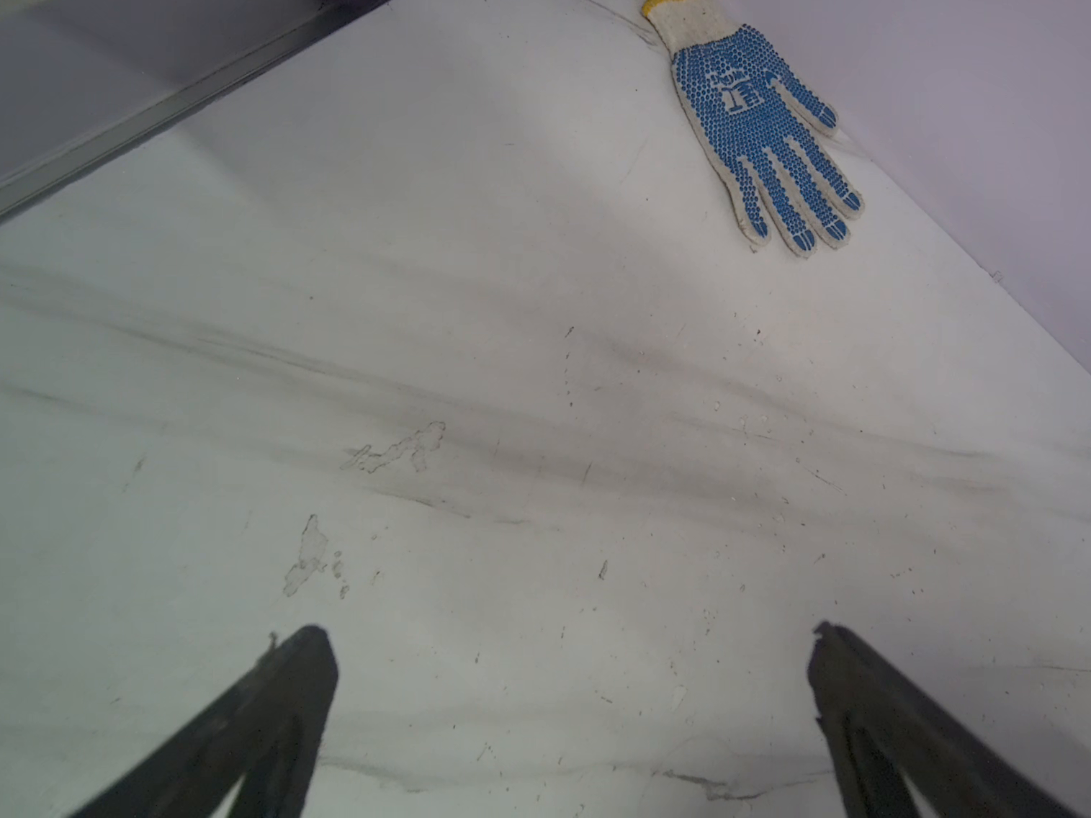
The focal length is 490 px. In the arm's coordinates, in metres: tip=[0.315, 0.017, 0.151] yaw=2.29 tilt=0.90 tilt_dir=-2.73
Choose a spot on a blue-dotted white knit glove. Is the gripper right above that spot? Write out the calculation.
Blue-dotted white knit glove: at (754, 117)
Spot straight below the gripper: (470, 615)
Gap right in the picture ≈ 0.187 m
Gap up in the picture ≈ 0.321 m
Picture right, in the arm's axes = (cos(yaw), sin(yaw)) = (cos(2.29), sin(2.29)) = (-0.659, 0.752)
Picture up, in the arm's axes = (-sin(yaw), cos(yaw)) = (-0.752, -0.659)
Move = gap right * picture right + gap up * picture up = 0.187 * (-0.659, 0.752) + 0.321 * (-0.752, -0.659) = (-0.365, -0.071) m
Target = tip + move = (0.315, 0.017) + (-0.365, -0.071) = (-0.050, -0.054) m
Length of the move = sqrt((-0.365)^2 + (-0.071)^2) = 0.372 m
Lined up (within 0.02 m)? 0.372 >= 0.02, so no
